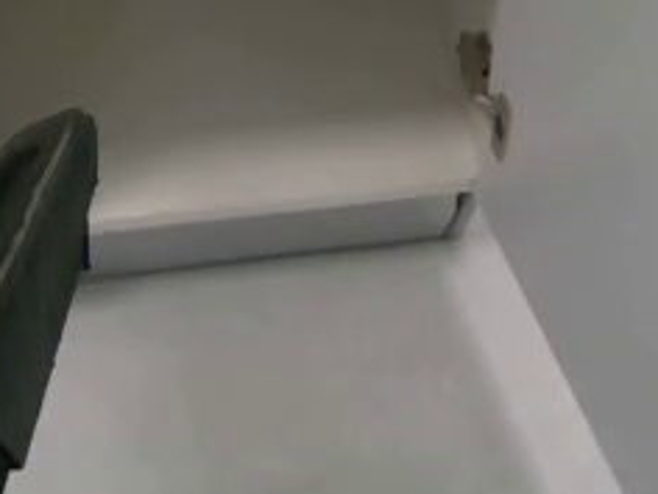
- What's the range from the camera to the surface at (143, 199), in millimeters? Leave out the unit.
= 742
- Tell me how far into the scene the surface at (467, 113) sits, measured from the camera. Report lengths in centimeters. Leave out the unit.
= 75.5
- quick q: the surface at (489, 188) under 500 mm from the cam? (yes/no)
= no
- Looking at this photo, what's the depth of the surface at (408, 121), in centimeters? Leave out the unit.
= 77.0
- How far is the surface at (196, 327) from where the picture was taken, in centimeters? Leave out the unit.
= 80.2
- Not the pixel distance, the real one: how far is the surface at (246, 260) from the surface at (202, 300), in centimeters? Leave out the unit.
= 5.4
